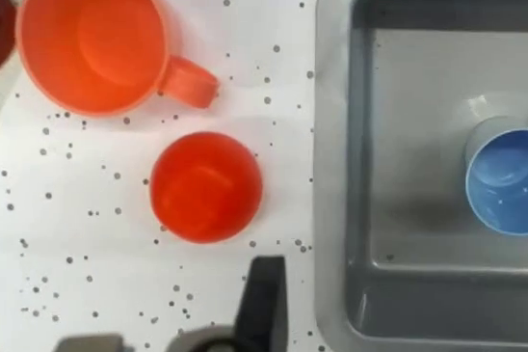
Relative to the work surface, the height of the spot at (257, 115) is 0.0 inches.
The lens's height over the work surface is 12.0 inches.
